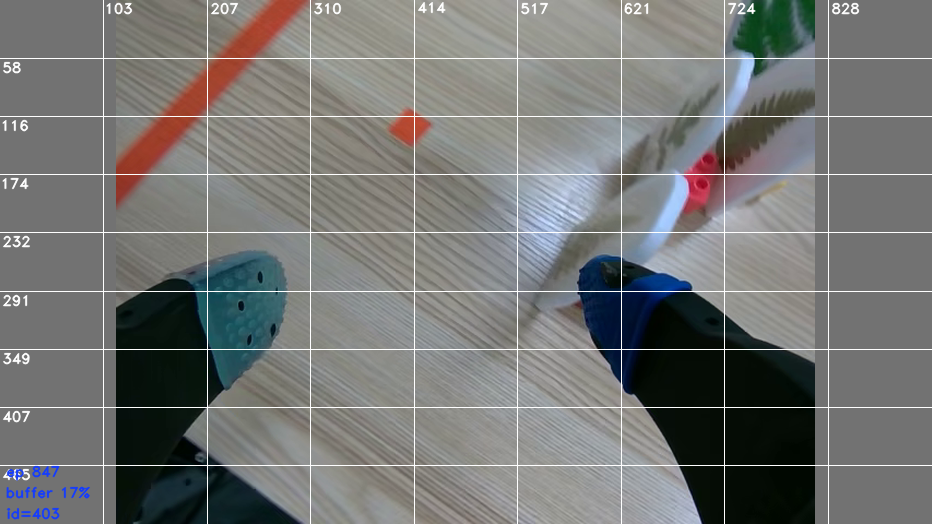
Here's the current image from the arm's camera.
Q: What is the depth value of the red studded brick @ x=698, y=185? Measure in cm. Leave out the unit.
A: 24.5
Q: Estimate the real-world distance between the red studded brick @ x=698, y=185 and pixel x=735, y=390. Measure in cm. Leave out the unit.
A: 20.5
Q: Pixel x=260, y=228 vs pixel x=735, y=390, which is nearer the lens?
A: pixel x=735, y=390
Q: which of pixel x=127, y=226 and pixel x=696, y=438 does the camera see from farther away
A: pixel x=127, y=226
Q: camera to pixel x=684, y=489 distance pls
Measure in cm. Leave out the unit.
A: 22.5
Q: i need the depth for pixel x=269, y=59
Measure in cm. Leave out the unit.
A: 26.6
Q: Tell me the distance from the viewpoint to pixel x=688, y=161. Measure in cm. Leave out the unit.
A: 19.5
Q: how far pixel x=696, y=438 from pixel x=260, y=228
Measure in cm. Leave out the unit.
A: 23.6
